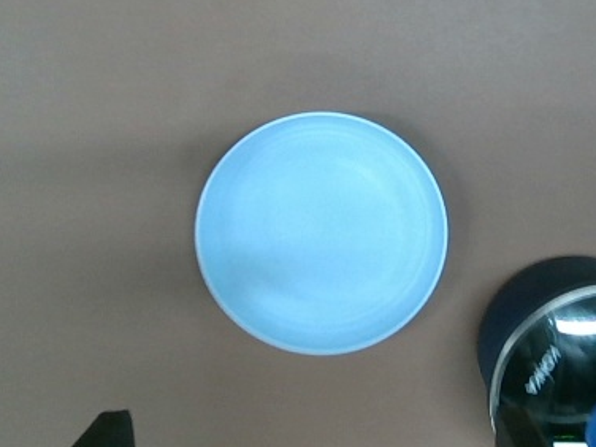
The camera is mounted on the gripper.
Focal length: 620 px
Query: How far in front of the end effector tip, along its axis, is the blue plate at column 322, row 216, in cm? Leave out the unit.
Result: 34.4
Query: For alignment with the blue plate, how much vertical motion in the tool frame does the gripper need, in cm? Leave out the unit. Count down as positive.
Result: -0.3
